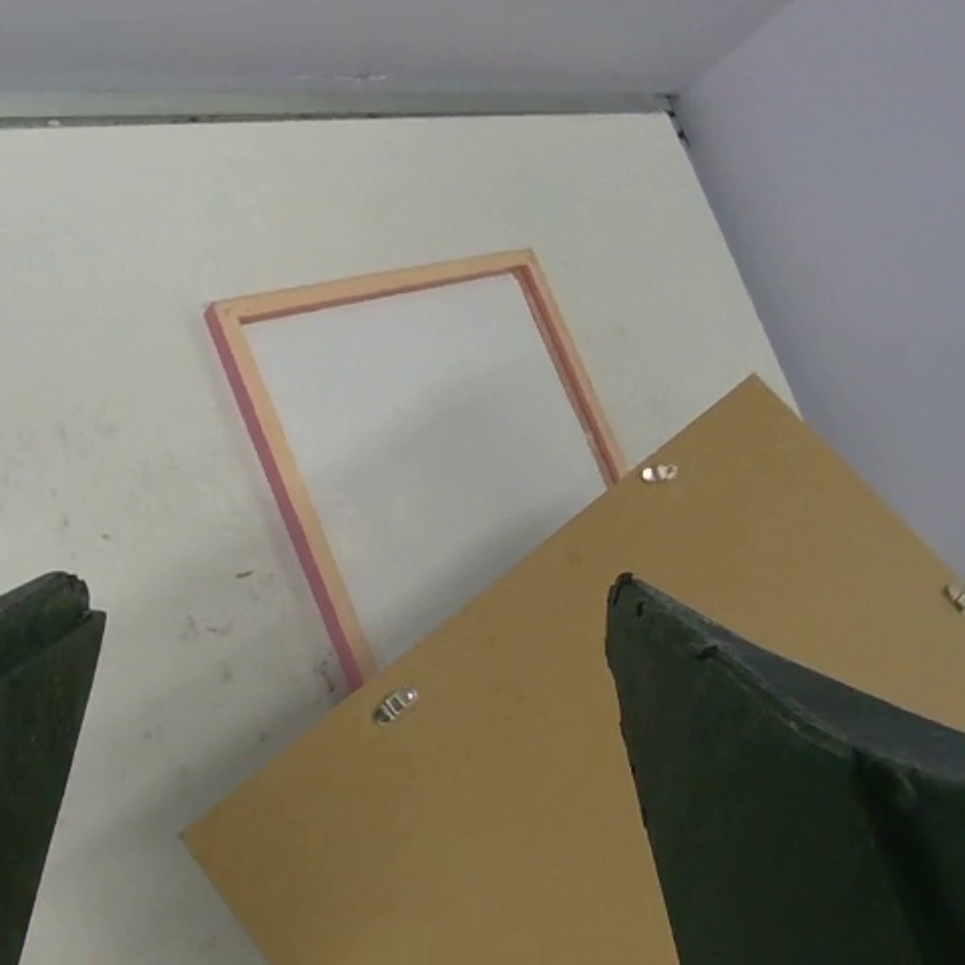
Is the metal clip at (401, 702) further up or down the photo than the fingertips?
down
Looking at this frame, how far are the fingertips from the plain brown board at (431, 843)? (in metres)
0.242 m
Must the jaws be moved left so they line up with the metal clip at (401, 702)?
nope
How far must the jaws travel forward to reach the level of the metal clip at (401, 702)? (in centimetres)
8.5 cm
